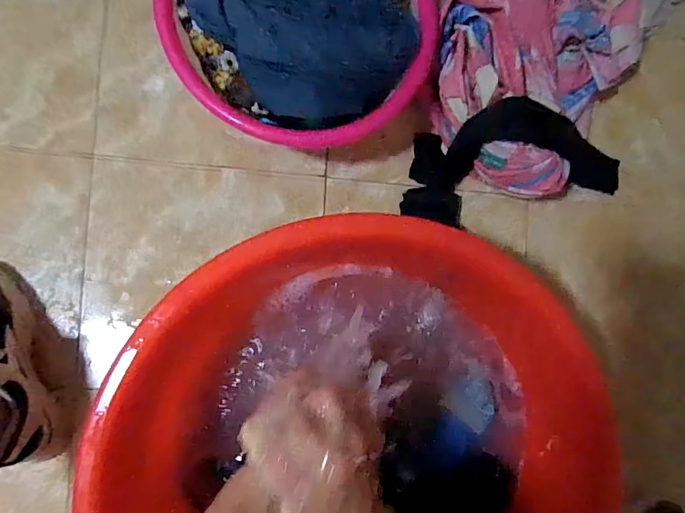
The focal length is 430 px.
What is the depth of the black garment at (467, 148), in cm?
59.9
